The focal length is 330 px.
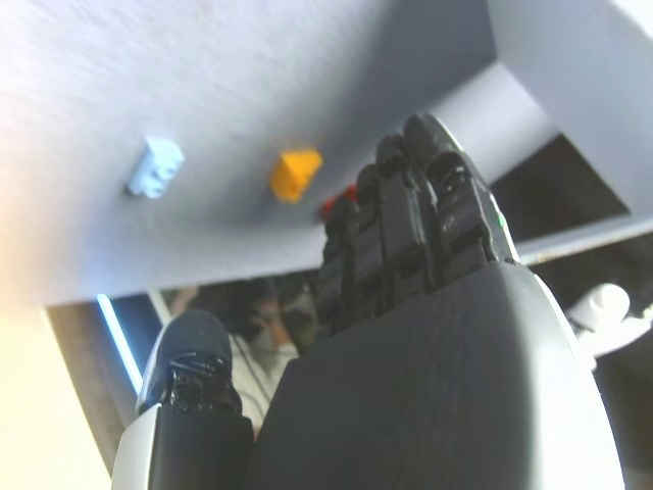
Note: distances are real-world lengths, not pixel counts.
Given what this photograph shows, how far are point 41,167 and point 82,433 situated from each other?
1.331ft

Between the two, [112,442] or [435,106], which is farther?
[112,442]

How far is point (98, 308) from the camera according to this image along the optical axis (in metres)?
0.496

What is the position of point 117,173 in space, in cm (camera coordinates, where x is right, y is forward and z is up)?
(-12.2, 17.6, 4.6)

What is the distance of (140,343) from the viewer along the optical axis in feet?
1.653

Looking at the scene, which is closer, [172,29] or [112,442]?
[172,29]

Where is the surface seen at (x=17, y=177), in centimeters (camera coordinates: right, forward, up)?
(-14.8, 14.6, 3.7)

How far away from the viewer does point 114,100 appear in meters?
0.141

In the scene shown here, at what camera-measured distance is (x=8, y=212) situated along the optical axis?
15.9 centimetres

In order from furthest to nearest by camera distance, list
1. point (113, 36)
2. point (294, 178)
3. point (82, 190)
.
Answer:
point (294, 178) → point (82, 190) → point (113, 36)

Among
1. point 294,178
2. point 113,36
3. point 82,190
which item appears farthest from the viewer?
point 294,178

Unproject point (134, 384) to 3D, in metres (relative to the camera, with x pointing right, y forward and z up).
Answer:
(-0.300, 0.467, -0.173)

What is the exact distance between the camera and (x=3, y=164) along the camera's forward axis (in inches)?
5.42

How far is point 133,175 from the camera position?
181mm

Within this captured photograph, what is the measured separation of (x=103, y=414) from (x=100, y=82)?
0.454 metres

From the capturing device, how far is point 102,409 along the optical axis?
428 millimetres

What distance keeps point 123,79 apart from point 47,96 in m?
0.028

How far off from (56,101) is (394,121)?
224mm

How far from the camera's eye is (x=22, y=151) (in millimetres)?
138

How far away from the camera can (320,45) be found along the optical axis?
174 mm

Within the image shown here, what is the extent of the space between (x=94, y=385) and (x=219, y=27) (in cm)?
49.0

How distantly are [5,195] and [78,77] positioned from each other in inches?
2.84

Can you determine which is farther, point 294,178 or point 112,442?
point 112,442
